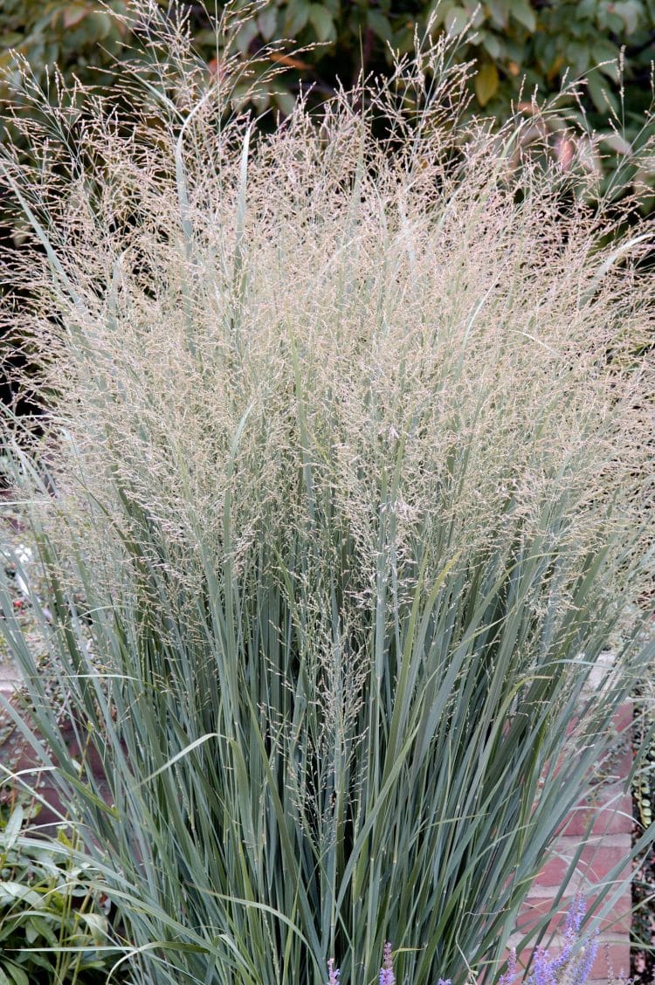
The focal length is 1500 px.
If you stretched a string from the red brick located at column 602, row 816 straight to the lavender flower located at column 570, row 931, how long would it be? About 0.7 m apart.
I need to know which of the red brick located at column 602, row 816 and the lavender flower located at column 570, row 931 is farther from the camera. The more distant is the red brick.
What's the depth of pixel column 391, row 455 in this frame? I'd say 1.6 m.
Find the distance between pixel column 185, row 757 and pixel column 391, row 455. 0.4 m or so.
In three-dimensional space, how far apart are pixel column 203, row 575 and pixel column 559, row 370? approx 0.5 m
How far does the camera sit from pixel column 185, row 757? 1.7 m or so.
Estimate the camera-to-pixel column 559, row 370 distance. It's about 1.7 m away.
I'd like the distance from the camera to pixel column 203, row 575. Around 1.6 m.
